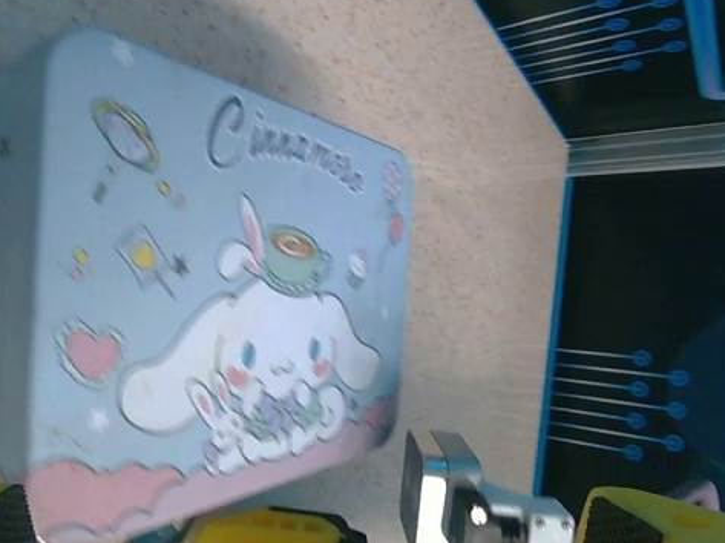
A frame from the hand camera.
Moving straight along its axis, the tool tip reaches the level of the pale blue cartoon tin @ <167, 252> after three inches.
For alignment with the pale blue cartoon tin @ <167, 252>, the direction of travel is left.
